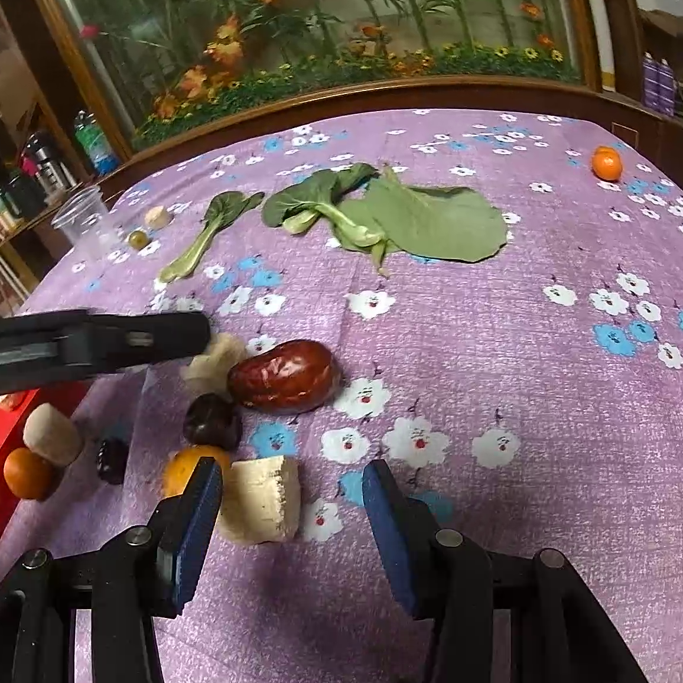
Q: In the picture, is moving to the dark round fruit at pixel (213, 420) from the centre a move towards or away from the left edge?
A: towards
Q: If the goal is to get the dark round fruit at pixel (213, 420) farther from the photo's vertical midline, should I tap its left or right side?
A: right
